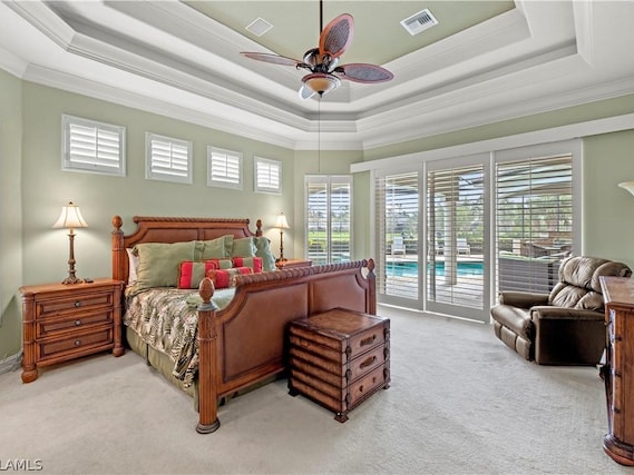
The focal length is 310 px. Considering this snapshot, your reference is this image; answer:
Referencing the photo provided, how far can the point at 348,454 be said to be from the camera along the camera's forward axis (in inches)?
71.8

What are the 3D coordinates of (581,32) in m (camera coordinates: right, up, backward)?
(2.23, 1.73, -2.61)

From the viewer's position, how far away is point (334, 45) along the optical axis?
2.19 m

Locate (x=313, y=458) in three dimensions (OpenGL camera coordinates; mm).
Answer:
(-18, -1271, -1794)

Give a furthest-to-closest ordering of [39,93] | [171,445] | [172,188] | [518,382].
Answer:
1. [172,188]
2. [39,93]
3. [518,382]
4. [171,445]

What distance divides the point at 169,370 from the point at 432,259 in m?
3.75

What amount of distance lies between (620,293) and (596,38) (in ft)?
6.96

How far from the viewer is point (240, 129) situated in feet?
16.0

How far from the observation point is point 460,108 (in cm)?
412

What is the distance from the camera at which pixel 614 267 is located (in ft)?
9.25

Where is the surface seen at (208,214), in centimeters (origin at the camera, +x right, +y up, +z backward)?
(-156, 34, -454)

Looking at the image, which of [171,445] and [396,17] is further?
[396,17]

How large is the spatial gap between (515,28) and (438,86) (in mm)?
1066

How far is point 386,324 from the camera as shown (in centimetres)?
252

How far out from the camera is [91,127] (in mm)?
3470

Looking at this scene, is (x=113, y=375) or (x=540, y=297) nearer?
(x=113, y=375)

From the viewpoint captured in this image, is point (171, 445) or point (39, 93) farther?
point (39, 93)

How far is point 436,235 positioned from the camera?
4690 millimetres

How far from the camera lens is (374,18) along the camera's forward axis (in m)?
3.03

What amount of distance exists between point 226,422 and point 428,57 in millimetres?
4124

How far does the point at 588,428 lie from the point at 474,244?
2.60 metres

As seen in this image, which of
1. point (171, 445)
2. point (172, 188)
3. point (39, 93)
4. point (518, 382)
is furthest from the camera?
point (172, 188)

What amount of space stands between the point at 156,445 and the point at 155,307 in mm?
1223
